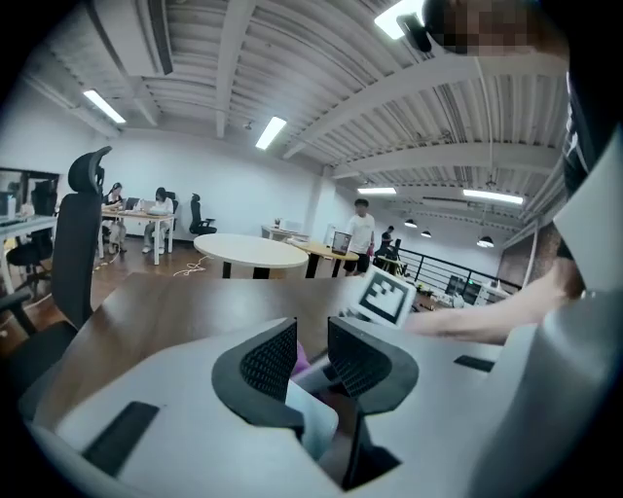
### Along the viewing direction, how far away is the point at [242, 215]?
3.38 meters.

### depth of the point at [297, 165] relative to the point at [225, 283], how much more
3.19 meters.

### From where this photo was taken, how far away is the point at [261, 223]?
3.67 meters.

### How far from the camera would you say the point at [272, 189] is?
3.55 meters.

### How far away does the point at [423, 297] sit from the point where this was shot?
2.88 meters.

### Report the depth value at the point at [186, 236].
2.81 meters.

